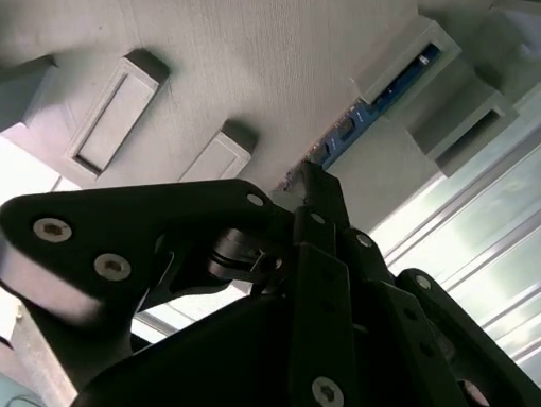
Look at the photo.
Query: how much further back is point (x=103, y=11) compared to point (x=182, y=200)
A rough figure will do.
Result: About 7 cm.
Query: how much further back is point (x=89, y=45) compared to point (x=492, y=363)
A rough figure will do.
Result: About 8 cm.
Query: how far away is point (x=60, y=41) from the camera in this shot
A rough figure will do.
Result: Looks like 18 cm.
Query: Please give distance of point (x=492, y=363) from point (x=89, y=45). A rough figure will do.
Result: They're about 18 cm apart.
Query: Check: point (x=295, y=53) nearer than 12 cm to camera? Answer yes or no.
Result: No.
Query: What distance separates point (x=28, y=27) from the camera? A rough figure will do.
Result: The camera is 17 cm from point (x=28, y=27).
